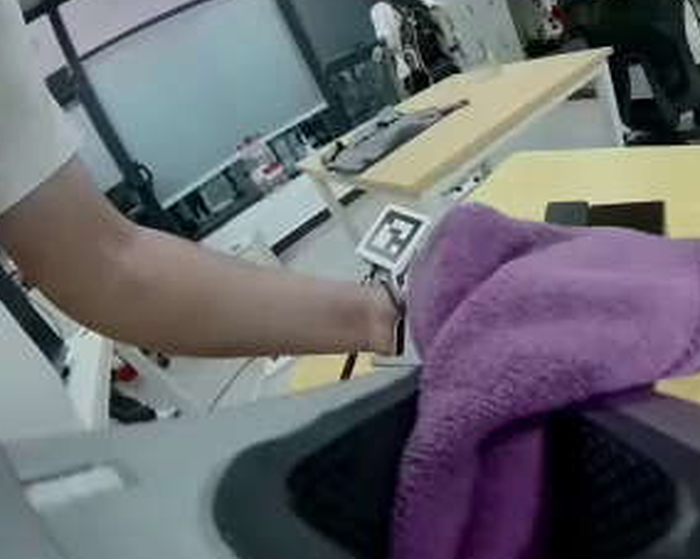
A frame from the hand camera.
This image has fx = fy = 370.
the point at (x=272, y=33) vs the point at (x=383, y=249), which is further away point at (x=272, y=33)
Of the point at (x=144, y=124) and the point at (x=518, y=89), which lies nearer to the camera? point at (x=518, y=89)
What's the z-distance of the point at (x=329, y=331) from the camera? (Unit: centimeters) 38.2
